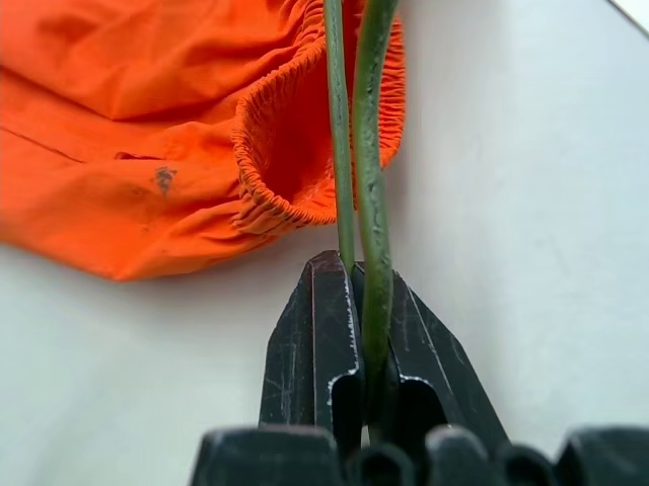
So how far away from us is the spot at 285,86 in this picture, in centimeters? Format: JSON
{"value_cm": 11.1}
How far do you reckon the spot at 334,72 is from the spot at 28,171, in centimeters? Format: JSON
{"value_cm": 14.4}
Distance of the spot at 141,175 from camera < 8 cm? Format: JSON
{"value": false}
